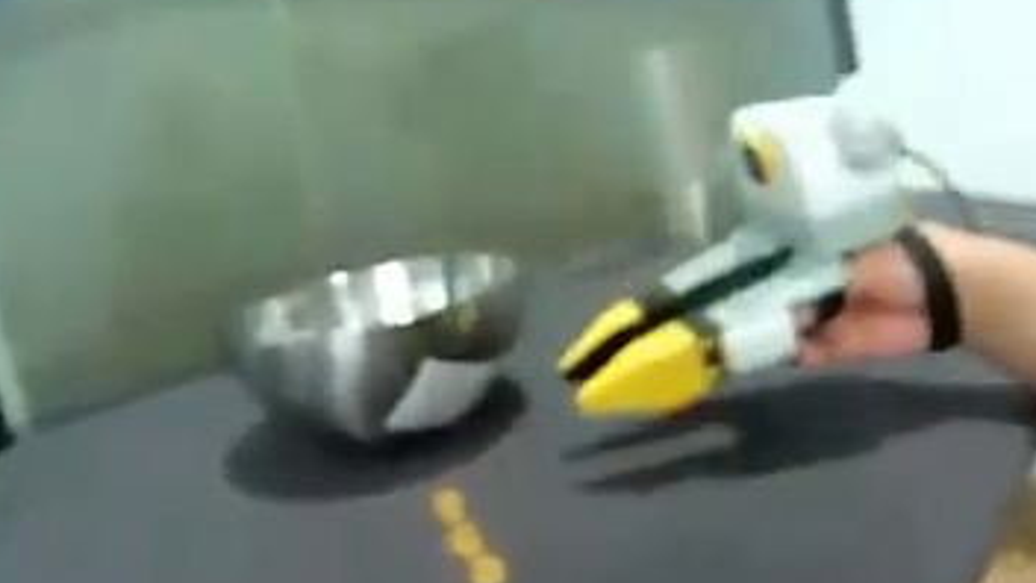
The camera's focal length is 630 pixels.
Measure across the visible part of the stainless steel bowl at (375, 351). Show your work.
Physical size ≈ 15.6 cm
Opposite edges: (246, 379), (517, 322)
Apparent size = √((517 - 246)² + (379 - 322)²) = 277 px
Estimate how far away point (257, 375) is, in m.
0.327
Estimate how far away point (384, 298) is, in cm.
46.7
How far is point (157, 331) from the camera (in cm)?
66.8
